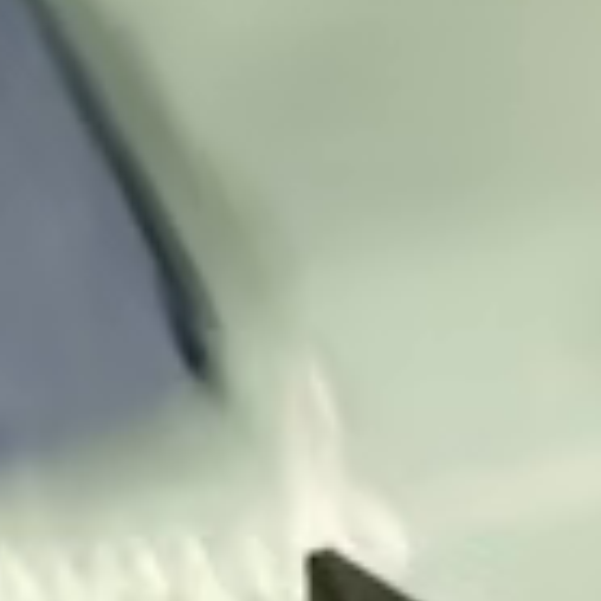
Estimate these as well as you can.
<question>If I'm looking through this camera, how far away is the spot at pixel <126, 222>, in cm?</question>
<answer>About 25.1 centimetres from the camera.</answer>
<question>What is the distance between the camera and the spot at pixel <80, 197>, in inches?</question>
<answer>Maybe 10.0 inches.</answer>
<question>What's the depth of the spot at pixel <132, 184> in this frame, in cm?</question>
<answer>The spot at pixel <132, 184> sits about 24.8 centimetres away.</answer>
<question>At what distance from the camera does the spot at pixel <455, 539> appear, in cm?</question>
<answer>Approximately 24.9 centimetres.</answer>
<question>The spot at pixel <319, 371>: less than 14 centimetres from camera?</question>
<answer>No</answer>
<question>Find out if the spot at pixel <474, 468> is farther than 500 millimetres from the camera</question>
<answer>No</answer>
